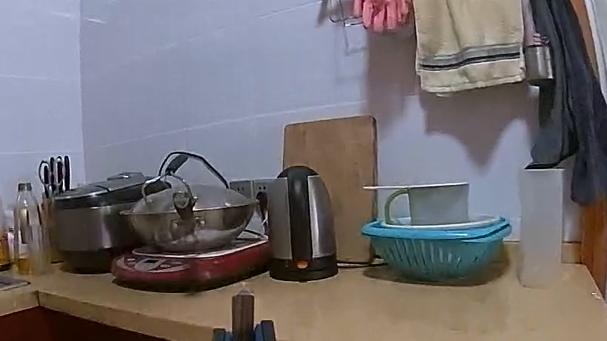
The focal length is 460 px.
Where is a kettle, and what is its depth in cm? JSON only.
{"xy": [300, 215], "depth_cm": 89.1}
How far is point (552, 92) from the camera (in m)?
0.73
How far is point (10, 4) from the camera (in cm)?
142.7
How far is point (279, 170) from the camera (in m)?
1.23
